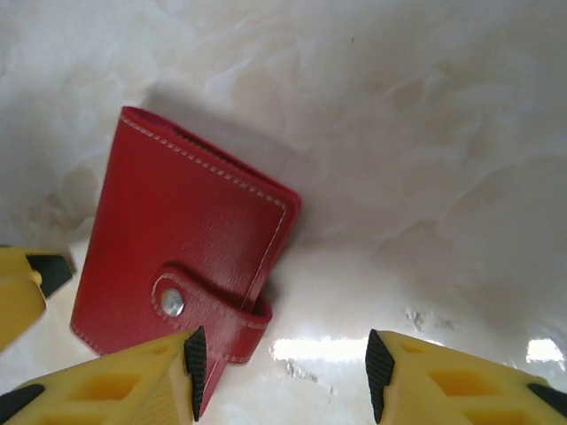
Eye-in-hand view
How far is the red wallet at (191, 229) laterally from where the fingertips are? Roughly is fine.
left: 32 mm
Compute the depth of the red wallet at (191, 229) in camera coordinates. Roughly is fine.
approximately 119 mm
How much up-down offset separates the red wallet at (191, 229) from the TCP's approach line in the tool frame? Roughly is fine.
up: 17 mm
